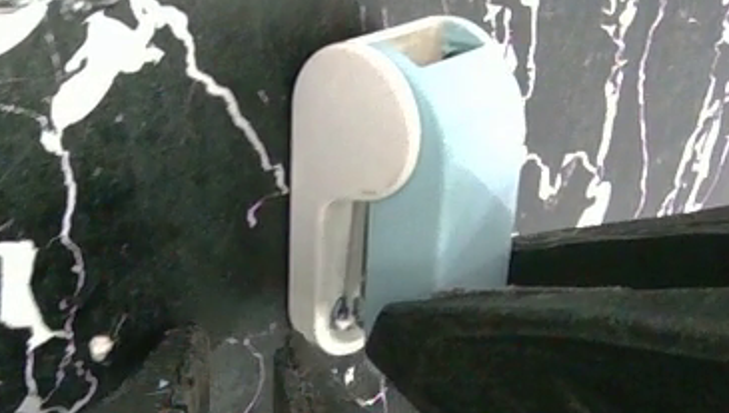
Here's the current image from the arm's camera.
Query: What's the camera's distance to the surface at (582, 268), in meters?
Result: 0.150
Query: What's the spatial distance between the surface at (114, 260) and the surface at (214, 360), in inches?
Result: 1.4
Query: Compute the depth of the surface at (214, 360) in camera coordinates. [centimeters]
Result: 15.4
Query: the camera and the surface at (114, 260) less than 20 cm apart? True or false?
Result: True
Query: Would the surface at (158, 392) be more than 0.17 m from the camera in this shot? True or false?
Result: False
